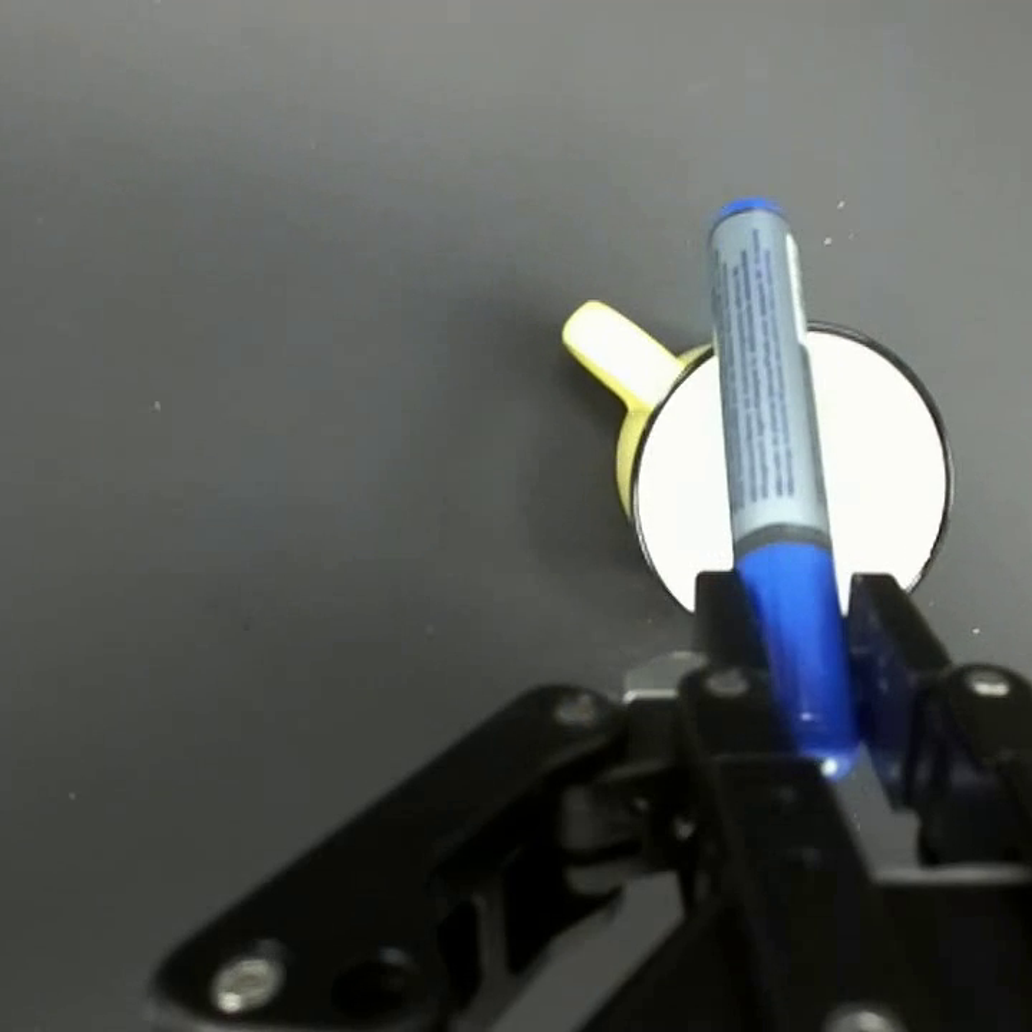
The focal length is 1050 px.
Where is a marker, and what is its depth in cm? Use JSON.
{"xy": [763, 367], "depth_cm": 20.4}
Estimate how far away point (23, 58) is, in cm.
34.3
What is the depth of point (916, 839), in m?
0.418
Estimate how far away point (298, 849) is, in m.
0.399
